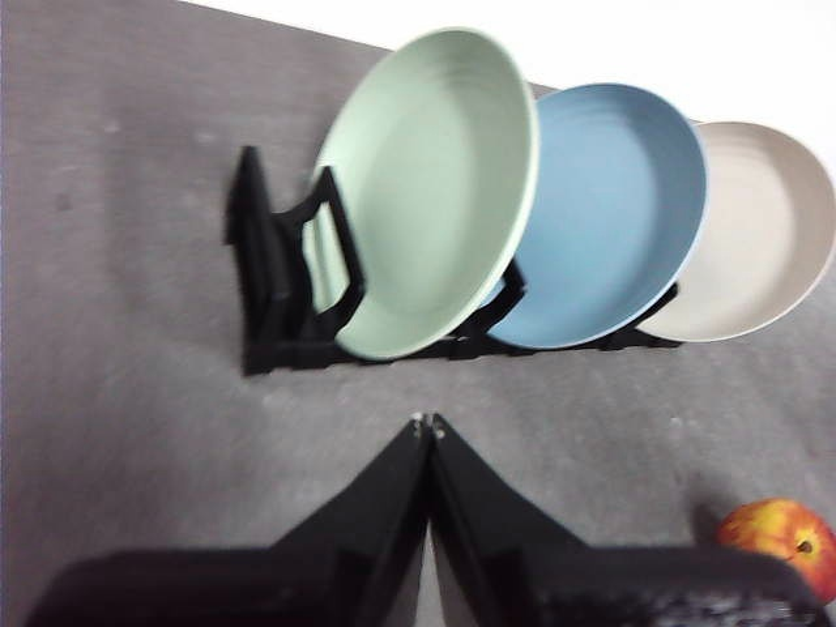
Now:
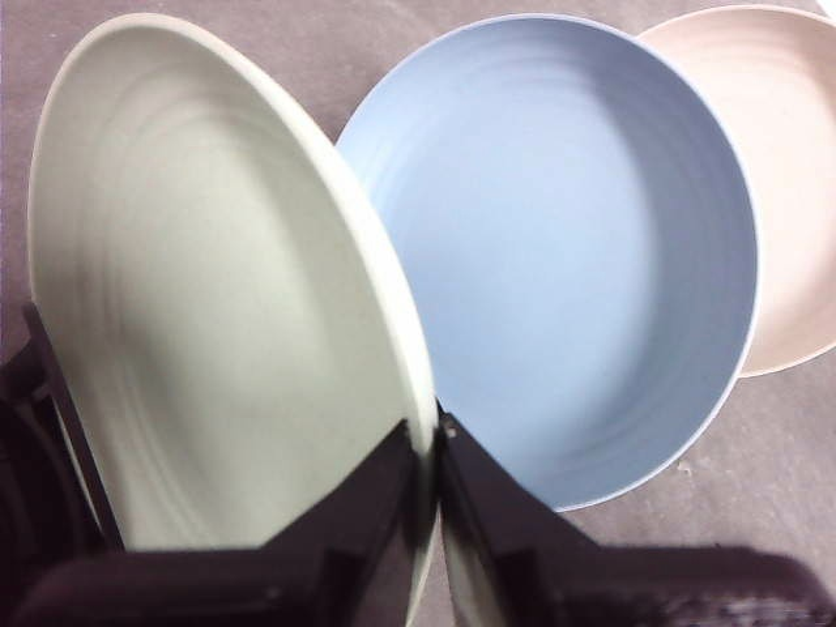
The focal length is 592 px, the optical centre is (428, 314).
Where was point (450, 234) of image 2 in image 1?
[540, 206]
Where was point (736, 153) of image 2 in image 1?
[706, 144]
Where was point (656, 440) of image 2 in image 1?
[653, 299]
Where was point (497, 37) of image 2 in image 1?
[586, 97]
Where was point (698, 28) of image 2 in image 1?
[705, 134]
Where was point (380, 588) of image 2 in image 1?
on the gripper
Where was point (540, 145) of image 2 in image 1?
[603, 155]
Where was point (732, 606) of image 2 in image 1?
on the gripper
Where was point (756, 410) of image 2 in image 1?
[737, 408]
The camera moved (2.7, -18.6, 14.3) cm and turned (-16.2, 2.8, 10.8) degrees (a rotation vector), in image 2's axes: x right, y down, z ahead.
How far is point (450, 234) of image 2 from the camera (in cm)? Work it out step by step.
Same point in image 1: (540, 206)
Lens distortion: small
With the camera's turn undone = (540, 206) rotated by (16.2, -2.8, -10.8) degrees = (479, 2)
Parallax in y = 2 - 234 = -232 px
Pixels from centre = 2 - 314 = -312 px
Depth = (focal length * move down - pixels from centre * move ahead) / parallax = (592 * (-18.6) - (-312) * 14.3) / (-232) = (-11011.2 - (-4461.6)) / (-232) = -6549.6 / (-232) = 28.2 cm
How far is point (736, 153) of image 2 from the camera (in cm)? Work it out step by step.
Same point in image 1: (706, 144)
Lens distortion: small
With the camera's turn undone = (706, 144) rotated by (16.2, -2.8, -10.8) degrees = (651, -108)
Parallax in y = -108 - 153 = -261 px
Pixels from centre = -108 - 314 = -422 px
Depth = (focal length * move down - pixels from centre * move ahead) / parallax = (592 * (-18.6) - (-422) * 14.3) / (-261) = (-11011.2 - (-6034.6)) / (-261) = -4976.6 / (-261) = 19.1 cm
